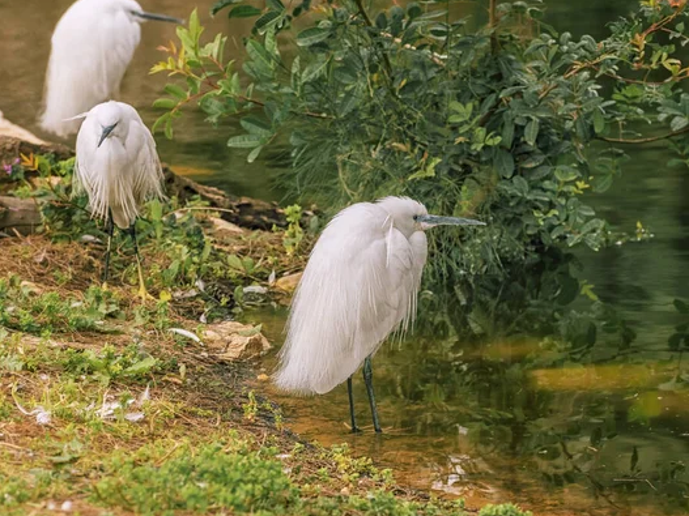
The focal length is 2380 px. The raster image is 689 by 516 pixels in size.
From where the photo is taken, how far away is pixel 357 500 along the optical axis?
20.9 ft

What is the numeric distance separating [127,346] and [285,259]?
3.84 meters

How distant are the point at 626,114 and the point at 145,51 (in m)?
14.7

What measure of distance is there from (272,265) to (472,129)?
1638mm

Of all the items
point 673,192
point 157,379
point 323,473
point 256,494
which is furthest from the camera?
point 673,192

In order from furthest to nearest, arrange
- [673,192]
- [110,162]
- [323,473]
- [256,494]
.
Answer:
[673,192]
[110,162]
[323,473]
[256,494]

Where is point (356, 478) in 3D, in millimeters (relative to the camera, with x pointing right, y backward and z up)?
(36, -7316, -678)

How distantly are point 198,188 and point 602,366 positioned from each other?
439 cm

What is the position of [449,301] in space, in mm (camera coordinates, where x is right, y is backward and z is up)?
(531, -12111, -219)

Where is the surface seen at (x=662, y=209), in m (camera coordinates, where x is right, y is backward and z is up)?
(1.93, -14.48, 0.29)

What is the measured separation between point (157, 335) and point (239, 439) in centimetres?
239

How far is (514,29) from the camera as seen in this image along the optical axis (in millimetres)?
12245

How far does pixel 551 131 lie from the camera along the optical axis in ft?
39.2

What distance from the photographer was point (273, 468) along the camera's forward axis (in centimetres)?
603

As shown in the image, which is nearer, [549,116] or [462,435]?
[462,435]

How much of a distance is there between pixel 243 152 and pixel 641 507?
34.5 feet

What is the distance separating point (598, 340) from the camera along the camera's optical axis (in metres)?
10.8

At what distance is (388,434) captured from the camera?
8.88m

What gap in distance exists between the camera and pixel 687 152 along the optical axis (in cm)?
1143

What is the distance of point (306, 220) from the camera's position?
544 inches

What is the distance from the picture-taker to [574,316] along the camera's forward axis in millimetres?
11479

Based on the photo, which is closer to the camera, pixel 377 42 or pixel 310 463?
pixel 310 463

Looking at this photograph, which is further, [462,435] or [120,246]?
[120,246]
